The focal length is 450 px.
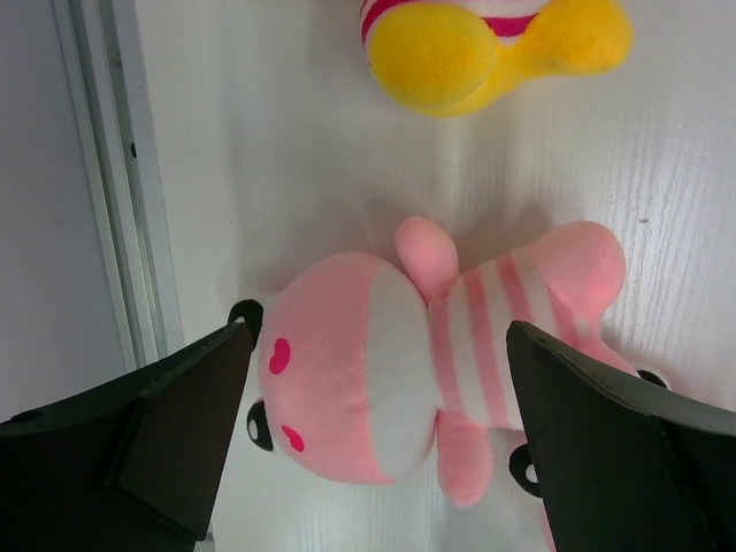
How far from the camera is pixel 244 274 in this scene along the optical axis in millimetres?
267

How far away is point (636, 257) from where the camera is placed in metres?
0.241

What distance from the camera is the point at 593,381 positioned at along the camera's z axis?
0.302ft

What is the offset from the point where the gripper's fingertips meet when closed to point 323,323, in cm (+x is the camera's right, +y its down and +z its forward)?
(-2.3, 0.1, 4.9)

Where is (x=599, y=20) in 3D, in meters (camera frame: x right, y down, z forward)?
(0.081, -0.092, 0.159)

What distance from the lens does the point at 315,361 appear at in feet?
0.637

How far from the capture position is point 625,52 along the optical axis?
0.163 meters

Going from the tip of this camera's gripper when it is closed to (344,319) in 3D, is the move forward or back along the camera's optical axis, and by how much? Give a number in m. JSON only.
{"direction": "forward", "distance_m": 0.047}

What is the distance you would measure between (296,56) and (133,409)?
20.2 centimetres

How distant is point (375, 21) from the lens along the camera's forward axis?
0.529 ft

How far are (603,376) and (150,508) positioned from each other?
95mm

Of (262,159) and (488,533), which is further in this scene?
(488,533)

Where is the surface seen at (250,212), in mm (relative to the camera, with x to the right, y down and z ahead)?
(-70, -37, 256)

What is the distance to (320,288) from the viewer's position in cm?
20.8

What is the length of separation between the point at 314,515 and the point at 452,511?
98mm

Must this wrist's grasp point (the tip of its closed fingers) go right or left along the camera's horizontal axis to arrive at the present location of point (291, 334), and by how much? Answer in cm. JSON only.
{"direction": "left", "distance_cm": 3.8}

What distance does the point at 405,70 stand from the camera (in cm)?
15.1

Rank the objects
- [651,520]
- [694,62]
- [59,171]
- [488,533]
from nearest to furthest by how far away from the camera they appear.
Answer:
1. [651,520]
2. [694,62]
3. [59,171]
4. [488,533]

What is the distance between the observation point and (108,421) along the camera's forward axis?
74 millimetres

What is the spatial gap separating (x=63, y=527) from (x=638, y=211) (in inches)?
10.25

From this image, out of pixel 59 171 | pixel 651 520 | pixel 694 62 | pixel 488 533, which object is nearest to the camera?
pixel 651 520

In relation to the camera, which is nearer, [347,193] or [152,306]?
[347,193]

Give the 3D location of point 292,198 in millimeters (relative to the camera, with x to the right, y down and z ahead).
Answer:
(-45, -44, 251)

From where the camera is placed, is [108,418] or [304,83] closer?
[108,418]

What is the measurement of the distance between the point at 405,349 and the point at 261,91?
0.153 metres

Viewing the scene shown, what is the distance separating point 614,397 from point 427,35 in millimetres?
123

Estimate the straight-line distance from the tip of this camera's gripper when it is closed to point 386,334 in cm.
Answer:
4.8
